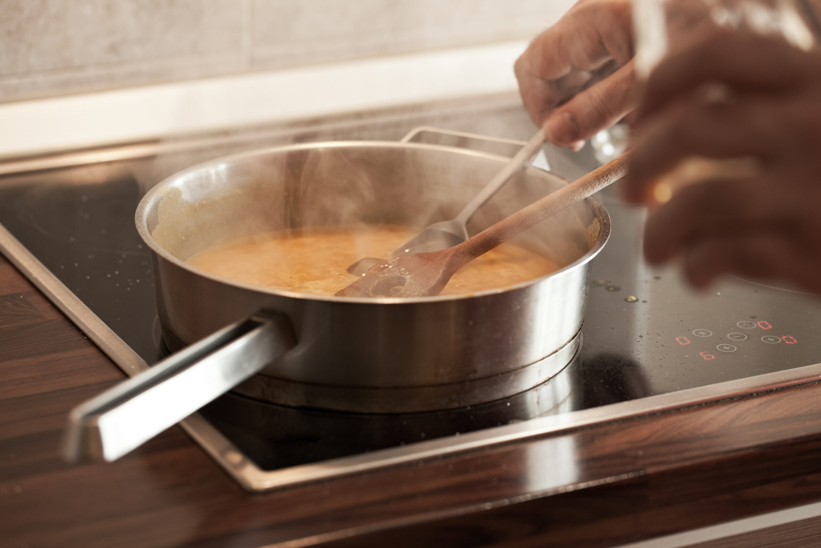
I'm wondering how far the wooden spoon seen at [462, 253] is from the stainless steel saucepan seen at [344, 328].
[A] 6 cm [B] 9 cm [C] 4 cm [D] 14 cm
[D] 14 cm
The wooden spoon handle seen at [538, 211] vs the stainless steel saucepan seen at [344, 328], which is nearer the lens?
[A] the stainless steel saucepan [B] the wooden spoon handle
[A] the stainless steel saucepan
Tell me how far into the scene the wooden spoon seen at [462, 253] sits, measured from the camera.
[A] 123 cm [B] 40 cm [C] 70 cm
[C] 70 cm
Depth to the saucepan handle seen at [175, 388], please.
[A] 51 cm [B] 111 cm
[A] 51 cm
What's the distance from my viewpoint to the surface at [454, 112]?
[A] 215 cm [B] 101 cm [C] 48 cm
[B] 101 cm
